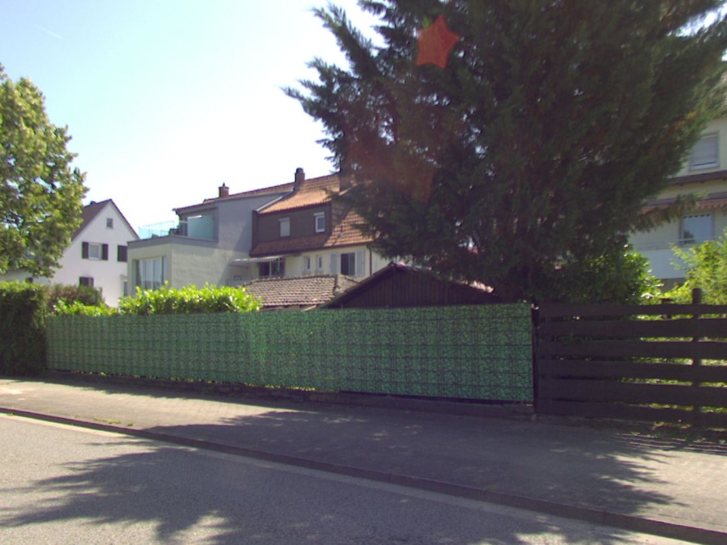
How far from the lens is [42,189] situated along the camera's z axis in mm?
15198

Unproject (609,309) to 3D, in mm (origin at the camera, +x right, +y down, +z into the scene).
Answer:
(3238, 488, 9268)

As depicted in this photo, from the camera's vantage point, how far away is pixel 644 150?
862 cm

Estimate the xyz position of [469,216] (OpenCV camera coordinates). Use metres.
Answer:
(1.29, -0.67, 8.58)

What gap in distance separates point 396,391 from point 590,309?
11.2 feet

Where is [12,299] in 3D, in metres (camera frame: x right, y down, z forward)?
(-9.98, 0.74, 18.60)

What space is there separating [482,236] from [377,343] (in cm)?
336

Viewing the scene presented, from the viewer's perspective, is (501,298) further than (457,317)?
Yes

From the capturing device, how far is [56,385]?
16.7 meters

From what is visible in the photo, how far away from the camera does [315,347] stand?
12.3 metres

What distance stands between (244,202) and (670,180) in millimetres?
36194

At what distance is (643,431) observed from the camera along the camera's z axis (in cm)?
883

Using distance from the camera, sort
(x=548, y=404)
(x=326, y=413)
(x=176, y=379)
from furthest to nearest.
1. (x=176, y=379)
2. (x=326, y=413)
3. (x=548, y=404)

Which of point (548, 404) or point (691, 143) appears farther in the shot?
point (548, 404)

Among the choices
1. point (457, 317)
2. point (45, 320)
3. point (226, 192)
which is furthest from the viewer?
point (226, 192)

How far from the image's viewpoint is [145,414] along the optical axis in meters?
10.6

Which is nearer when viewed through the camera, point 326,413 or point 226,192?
point 326,413

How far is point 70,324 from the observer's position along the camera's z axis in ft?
56.6

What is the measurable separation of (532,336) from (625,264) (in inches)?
63.8

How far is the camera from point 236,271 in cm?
4203

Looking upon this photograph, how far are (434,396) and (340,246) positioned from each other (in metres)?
27.9

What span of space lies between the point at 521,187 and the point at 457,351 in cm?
297

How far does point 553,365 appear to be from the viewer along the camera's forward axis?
967cm
